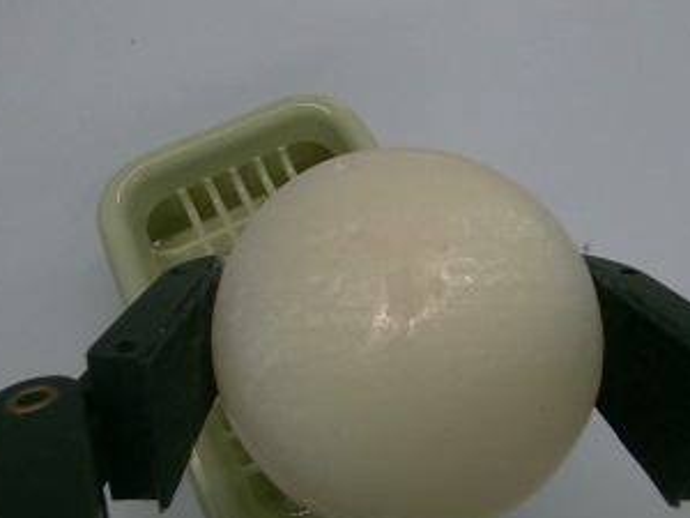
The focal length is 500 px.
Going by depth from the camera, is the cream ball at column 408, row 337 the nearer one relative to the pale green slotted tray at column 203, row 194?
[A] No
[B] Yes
[B] Yes
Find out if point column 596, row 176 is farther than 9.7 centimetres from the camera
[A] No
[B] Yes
[B] Yes
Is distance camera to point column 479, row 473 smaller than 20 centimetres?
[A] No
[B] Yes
[B] Yes
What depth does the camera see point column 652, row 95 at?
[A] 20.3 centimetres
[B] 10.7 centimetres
[A] 20.3 centimetres
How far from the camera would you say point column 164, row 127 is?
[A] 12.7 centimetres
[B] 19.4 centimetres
[B] 19.4 centimetres
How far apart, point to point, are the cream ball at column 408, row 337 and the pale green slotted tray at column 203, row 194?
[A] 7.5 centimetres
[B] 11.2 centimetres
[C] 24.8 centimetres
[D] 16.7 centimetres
[B] 11.2 centimetres
